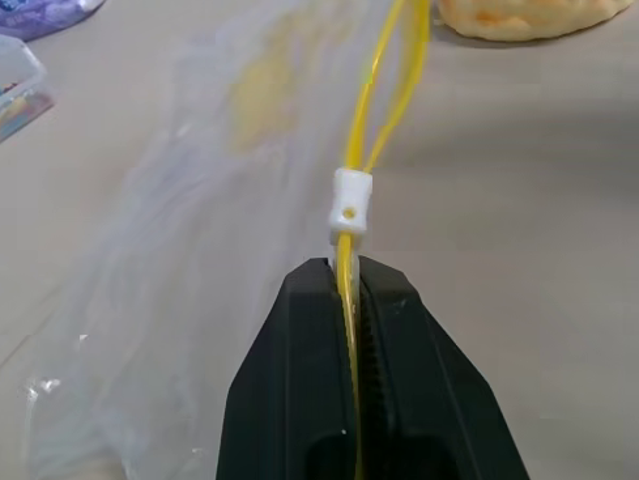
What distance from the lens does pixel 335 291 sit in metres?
0.079

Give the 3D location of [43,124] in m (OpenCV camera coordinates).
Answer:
(-0.178, -0.074, 0.319)

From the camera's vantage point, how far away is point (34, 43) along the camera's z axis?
46.8 cm

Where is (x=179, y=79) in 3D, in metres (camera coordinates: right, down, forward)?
(-0.083, -0.095, 0.298)

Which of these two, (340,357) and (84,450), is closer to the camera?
(340,357)

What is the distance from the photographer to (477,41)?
24.7 centimetres

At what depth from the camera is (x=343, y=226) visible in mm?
92

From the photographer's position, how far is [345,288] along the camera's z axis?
3.27 inches

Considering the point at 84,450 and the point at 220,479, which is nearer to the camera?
the point at 220,479

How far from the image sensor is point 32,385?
0.168m

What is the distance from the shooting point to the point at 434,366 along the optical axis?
67 mm

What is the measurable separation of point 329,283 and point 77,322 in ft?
0.453

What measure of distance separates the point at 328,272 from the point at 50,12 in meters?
0.507

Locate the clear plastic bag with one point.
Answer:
(211,242)

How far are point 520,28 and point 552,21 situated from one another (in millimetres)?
13

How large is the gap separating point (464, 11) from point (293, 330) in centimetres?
22.6

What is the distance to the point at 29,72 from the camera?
0.348 metres
